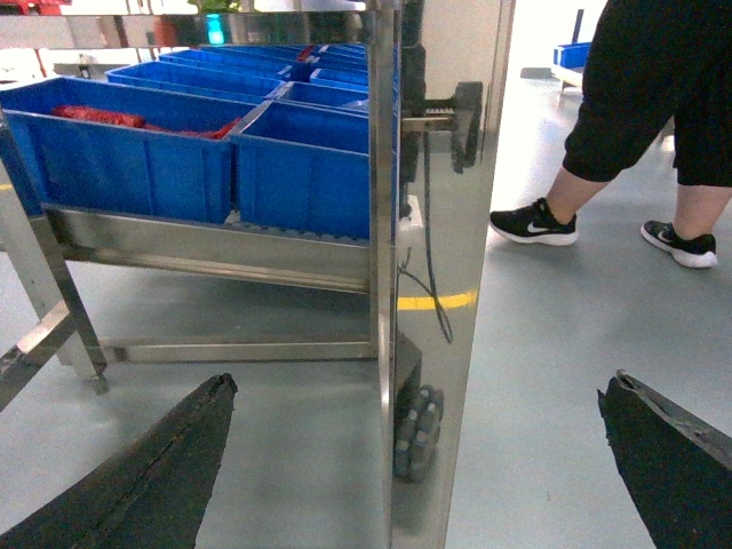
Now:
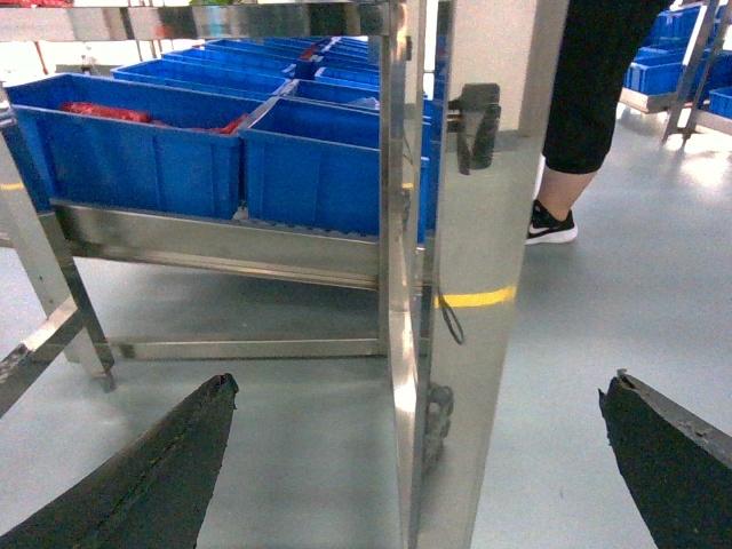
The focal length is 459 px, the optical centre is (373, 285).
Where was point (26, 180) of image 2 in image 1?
[17, 184]
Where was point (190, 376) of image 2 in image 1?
[183, 379]
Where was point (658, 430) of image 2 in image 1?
on the gripper
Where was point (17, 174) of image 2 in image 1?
[7, 177]
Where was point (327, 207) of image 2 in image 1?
[319, 211]
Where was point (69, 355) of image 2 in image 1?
[61, 358]
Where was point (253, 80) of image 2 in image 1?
[248, 82]
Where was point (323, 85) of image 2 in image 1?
[318, 87]
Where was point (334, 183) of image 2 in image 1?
[325, 187]
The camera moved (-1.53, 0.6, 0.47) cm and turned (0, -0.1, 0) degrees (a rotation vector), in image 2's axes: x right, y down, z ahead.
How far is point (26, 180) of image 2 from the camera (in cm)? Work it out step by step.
Match in image 1: (17, 184)
Lens distortion: small
Corrected for the turn = (17, 184) rotated by (0, 0.1, 0) degrees = (18, 184)
Disparity in x = 18 - 26 = -8 px, too small to triangulate
Estimated depth ~ 68.1 cm
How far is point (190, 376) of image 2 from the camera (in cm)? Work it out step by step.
Match in image 1: (183, 379)
Lens distortion: small
Corrected for the turn = (183, 379) rotated by (0, 0.1, 0) degrees = (184, 379)
Disparity in x = 184 - 190 = -6 px, too small to triangulate
Estimated depth ~ 93.0 cm
